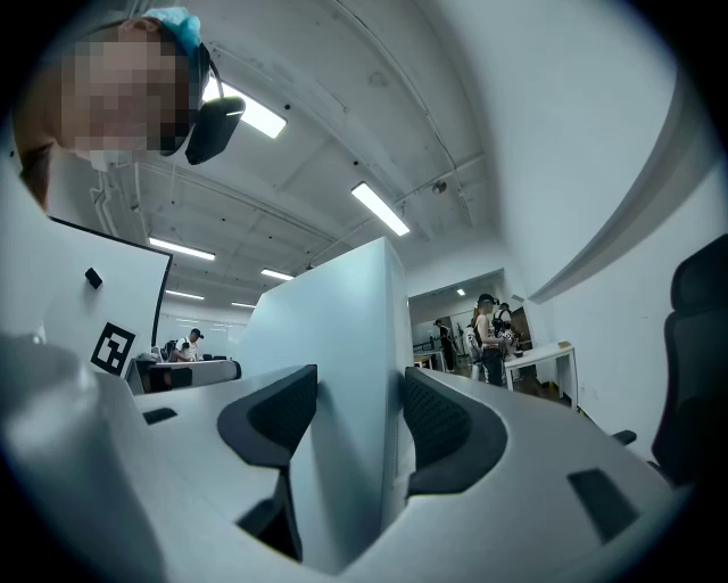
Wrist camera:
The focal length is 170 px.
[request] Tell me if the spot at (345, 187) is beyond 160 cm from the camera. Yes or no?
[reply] yes
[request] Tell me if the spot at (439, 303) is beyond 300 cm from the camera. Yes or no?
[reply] yes
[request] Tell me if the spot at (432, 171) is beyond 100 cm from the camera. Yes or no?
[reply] yes
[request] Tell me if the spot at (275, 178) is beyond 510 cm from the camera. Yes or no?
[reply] no
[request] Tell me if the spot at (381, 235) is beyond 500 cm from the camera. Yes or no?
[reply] no
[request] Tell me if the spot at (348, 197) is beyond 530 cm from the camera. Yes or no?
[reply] no
